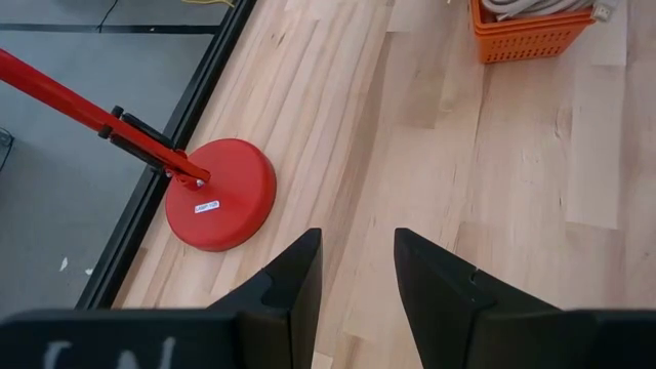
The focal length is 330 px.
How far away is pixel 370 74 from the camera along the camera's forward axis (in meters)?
0.45

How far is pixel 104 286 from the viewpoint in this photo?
0.41m

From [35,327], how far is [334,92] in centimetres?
44.4

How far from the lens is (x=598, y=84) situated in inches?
14.13

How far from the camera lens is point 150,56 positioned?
2.10 metres

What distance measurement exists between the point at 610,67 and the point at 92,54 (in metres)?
2.87

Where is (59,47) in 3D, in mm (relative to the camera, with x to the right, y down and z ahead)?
(-2013, -1042, 2442)

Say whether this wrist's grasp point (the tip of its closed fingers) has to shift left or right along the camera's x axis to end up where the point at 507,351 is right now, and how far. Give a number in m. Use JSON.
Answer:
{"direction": "right", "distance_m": 0.017}

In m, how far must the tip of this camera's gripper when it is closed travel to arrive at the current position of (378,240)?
0.26

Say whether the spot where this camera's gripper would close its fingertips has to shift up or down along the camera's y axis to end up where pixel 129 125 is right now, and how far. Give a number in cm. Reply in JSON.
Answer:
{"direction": "up", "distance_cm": 7.7}

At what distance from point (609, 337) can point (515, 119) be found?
0.39 meters

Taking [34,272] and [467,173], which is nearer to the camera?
[467,173]

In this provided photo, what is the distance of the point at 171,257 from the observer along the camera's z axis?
1.378ft

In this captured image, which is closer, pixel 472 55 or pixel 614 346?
pixel 614 346

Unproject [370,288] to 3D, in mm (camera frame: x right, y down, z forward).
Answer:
(41, 103, 341)

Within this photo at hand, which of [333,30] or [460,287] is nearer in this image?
[460,287]

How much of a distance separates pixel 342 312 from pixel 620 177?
30.2 centimetres

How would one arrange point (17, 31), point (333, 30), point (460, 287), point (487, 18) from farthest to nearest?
point (17, 31) > point (333, 30) > point (487, 18) > point (460, 287)

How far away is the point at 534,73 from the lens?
1.265 ft

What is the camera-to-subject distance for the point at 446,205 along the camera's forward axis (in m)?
0.35

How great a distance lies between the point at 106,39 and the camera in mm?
2324

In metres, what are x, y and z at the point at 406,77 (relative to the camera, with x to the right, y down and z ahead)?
(0.099, -0.144, 0.432)

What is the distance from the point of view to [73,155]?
1.92 m

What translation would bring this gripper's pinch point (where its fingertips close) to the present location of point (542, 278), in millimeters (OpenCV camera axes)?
(185, 64, 194)

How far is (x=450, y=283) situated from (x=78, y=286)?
1.95m

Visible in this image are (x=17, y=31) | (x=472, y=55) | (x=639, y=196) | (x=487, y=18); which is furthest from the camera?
(x=17, y=31)

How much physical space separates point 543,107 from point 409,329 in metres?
0.28
